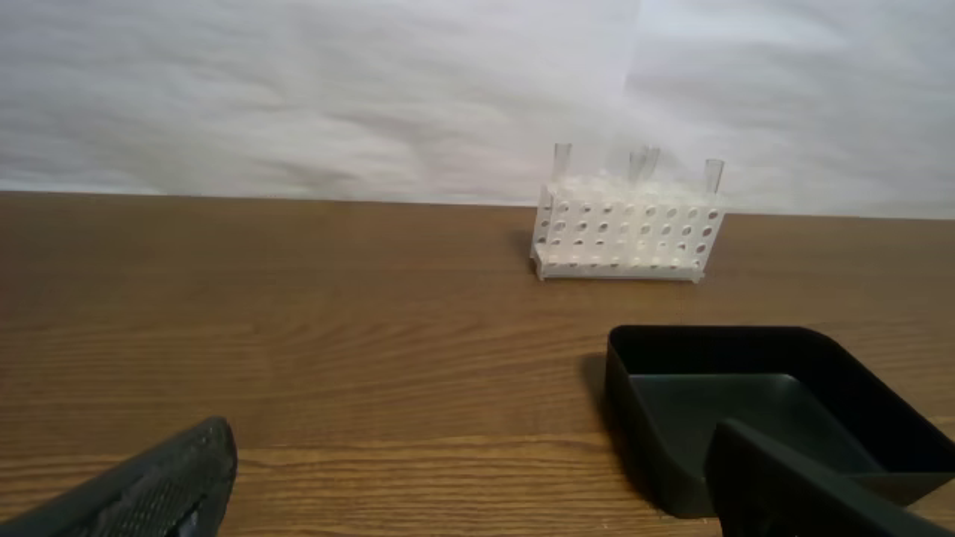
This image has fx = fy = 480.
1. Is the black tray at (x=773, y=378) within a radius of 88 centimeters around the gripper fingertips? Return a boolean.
True
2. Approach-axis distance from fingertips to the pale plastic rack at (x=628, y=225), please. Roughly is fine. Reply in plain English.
38 centimeters or so.
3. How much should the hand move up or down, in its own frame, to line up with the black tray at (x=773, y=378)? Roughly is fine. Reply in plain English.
The gripper should go 17 centimeters down.
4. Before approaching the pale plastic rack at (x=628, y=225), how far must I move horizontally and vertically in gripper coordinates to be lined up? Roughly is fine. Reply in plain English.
Move 15 centimeters right and 10 centimeters down.
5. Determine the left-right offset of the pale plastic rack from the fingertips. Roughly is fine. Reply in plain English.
For the pale plastic rack: 15 centimeters right.
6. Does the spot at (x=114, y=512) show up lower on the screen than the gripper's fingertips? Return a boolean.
True.
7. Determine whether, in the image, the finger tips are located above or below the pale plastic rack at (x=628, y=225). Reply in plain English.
The finger tips appear below the pale plastic rack at (x=628, y=225) in the image.
